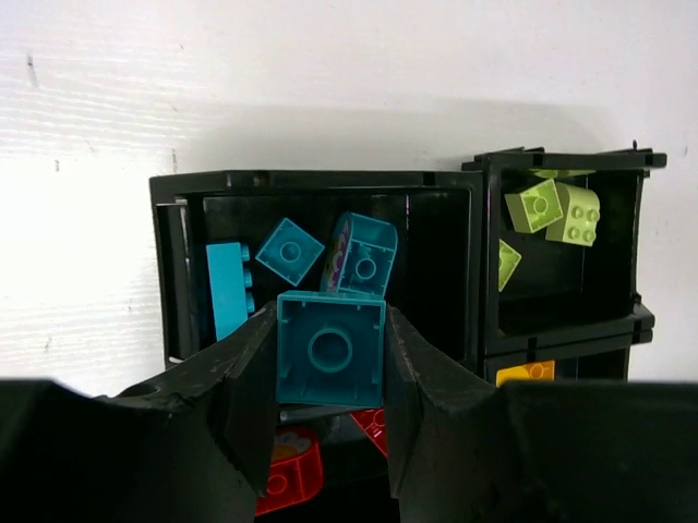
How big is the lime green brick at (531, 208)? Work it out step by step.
Actual size ≈ 3.7 cm
Edge pixels: (511, 216), (558, 199)
Apparent size = √((558 − 511)² + (216 − 199)²) = 50 px
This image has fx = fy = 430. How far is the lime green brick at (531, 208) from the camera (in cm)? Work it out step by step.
Depth = focal length × actual size / apparent size = 430 × 3.7 / 50 = 31.8 cm
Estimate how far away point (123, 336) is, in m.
0.267
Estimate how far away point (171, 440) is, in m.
0.053
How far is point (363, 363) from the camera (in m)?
0.128
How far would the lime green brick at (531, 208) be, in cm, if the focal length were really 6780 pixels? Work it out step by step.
Depth = focal length × actual size / apparent size = 6780 × 3.7 / 50 = 501.7 cm
